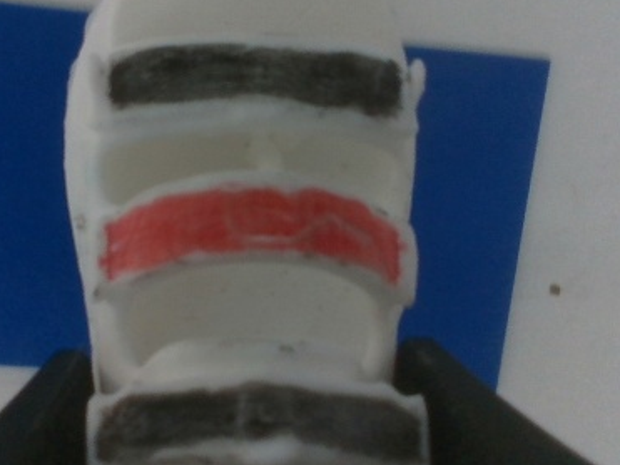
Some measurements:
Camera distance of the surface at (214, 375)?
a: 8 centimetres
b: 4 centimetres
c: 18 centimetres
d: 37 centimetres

a: 8 centimetres

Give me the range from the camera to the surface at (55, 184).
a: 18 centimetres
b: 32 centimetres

a: 18 centimetres

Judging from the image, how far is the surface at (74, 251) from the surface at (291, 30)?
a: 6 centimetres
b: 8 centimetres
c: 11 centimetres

c: 11 centimetres

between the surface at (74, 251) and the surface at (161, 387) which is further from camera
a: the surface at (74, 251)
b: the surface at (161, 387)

a: the surface at (74, 251)

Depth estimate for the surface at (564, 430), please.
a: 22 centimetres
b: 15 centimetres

a: 22 centimetres

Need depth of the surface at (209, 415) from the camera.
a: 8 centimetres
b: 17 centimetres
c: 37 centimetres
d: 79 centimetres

a: 8 centimetres

